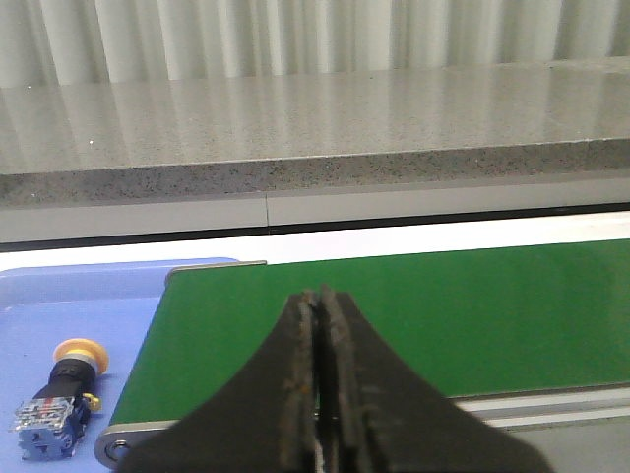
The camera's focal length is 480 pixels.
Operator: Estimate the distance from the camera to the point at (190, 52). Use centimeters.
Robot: approx. 105.4 centimeters
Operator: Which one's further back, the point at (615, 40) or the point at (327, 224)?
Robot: the point at (615, 40)
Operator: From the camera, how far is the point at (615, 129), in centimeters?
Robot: approx. 58.1 centimeters
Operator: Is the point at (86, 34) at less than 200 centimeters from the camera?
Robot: yes
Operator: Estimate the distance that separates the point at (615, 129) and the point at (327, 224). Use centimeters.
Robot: approx. 36.2 centimeters
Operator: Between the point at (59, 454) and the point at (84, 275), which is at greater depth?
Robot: the point at (84, 275)
